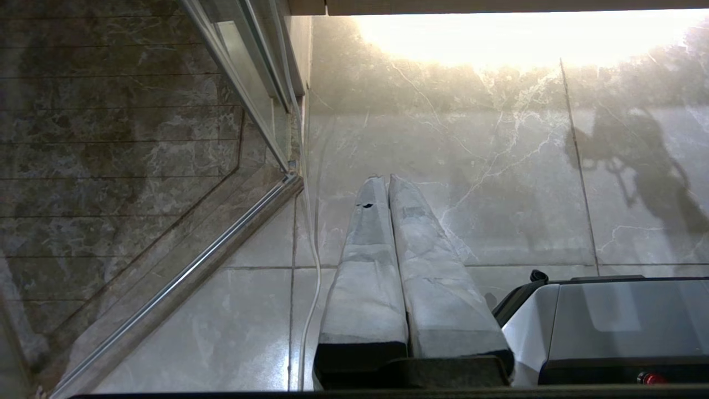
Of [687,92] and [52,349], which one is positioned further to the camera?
[687,92]

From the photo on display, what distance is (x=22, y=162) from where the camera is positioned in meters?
0.710

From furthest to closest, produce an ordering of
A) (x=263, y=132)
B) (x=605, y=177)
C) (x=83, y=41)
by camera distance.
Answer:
1. (x=83, y=41)
2. (x=605, y=177)
3. (x=263, y=132)

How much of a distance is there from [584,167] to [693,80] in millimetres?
334

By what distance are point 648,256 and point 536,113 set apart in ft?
1.143

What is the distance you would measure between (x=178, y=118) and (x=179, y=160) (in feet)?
0.309

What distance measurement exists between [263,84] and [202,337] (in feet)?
1.486

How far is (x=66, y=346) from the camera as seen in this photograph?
624 millimetres

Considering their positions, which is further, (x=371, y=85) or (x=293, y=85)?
(x=371, y=85)

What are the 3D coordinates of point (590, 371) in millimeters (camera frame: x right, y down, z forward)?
(278, 186, 404)

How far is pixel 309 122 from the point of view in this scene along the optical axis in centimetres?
76.2

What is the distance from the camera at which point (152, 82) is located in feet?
2.484

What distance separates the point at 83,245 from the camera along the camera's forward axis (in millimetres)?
665

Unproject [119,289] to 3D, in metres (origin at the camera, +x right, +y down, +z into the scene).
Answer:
(-0.412, 0.146, 0.646)

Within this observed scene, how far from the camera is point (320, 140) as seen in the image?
0.751 meters

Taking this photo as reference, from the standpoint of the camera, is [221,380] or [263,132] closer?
[263,132]

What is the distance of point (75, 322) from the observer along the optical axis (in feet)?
2.094

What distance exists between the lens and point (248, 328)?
0.645 meters

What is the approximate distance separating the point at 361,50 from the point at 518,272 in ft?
1.884

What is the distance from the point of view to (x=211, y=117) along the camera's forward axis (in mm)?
739

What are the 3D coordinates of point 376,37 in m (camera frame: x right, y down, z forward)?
(0.062, -0.389, 0.811)

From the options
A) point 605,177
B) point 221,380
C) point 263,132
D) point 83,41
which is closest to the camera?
point 263,132

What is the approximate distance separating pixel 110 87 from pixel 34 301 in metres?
0.440
